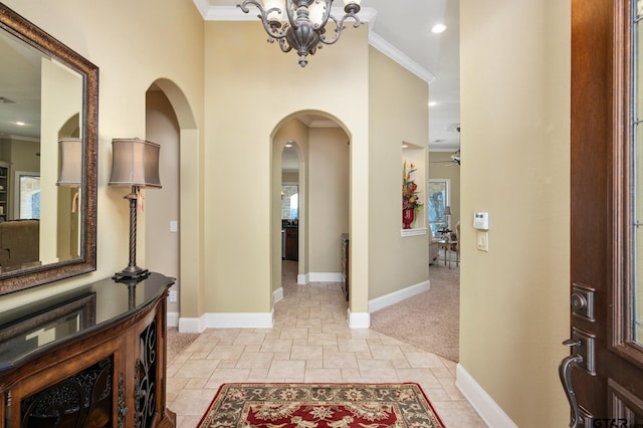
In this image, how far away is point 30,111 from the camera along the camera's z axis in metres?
1.31

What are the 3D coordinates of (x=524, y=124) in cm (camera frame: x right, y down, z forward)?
(107, -47, 155)

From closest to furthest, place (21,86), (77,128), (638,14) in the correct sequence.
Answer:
(638,14) → (21,86) → (77,128)

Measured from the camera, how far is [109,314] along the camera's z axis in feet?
3.86

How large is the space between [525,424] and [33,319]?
230cm

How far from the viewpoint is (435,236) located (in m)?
10.3

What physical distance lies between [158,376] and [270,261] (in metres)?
1.91

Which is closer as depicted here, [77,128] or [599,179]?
[599,179]

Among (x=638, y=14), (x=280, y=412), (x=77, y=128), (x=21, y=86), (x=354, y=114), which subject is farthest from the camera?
(x=354, y=114)

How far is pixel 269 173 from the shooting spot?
3.38 m

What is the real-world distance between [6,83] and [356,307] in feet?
10.5

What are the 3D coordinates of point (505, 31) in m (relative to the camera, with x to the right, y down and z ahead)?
(1.06, -1.05, 1.70)

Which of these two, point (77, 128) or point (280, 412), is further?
point (280, 412)

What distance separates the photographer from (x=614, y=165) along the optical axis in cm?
76

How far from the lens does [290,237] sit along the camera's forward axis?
7.98 m

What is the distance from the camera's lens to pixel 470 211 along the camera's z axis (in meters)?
2.12

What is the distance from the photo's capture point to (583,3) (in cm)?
83

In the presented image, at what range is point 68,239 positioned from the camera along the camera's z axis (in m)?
1.53

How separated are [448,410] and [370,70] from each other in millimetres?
3723

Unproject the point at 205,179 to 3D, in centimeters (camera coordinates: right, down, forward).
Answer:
(-132, -39, 336)

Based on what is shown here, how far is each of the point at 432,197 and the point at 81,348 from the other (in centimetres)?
1028

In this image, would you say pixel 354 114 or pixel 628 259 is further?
pixel 354 114

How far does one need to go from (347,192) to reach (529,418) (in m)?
4.49
